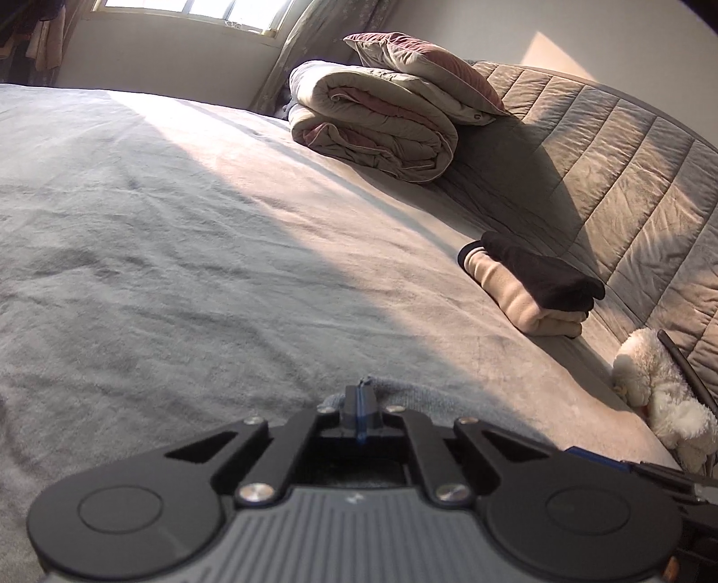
distance camera to the point at 291,43 ... 154 centimetres
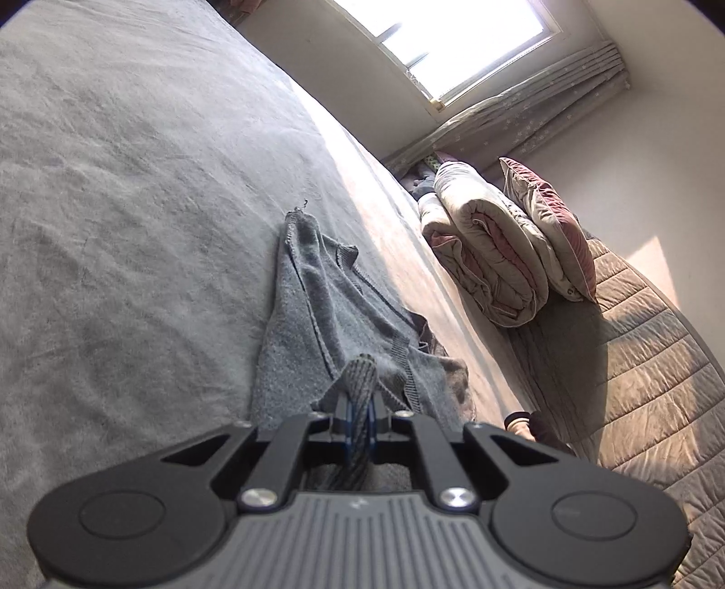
distance camera to the point at 149,255 ... 17 centimetres
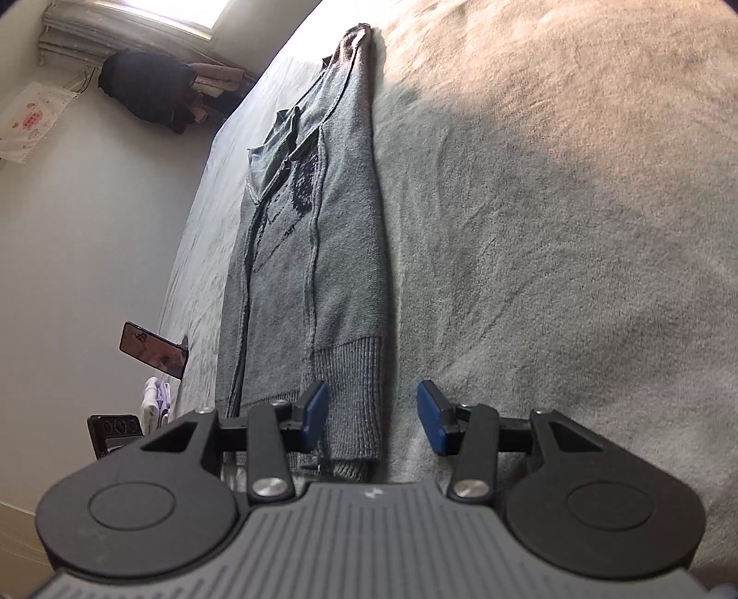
distance camera to the point at 393,356 ... 18 centimetres
